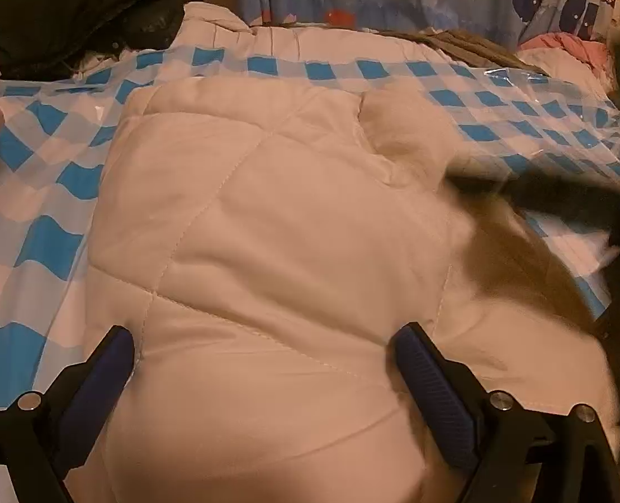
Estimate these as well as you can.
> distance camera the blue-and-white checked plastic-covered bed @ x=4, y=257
It's about 187 millimetres away.
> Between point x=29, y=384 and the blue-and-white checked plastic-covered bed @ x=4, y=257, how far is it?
119 millimetres or so.
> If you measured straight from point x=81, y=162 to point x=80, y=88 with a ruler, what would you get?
Just about 203 millimetres.
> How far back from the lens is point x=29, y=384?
I'd estimate 134 millimetres.
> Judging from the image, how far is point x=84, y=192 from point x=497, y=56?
About 935 millimetres apart.
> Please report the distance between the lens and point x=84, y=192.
Roughly 281 millimetres from the viewpoint.
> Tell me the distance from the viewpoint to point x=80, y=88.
Approximately 403 millimetres.
